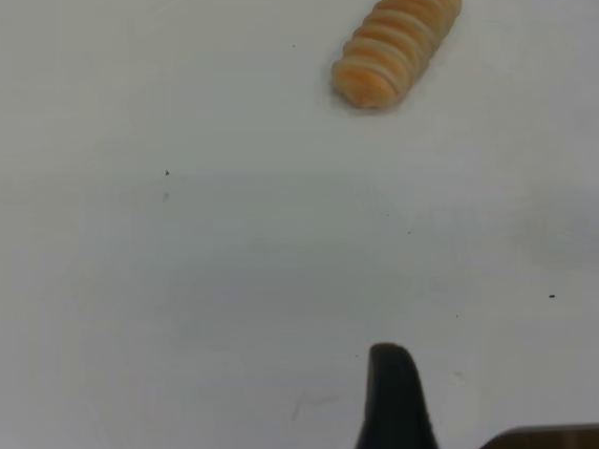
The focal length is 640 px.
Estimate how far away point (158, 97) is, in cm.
53.8
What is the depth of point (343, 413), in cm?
10.0
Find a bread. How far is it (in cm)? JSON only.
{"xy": [388, 52], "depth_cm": 50.2}
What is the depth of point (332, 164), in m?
0.505
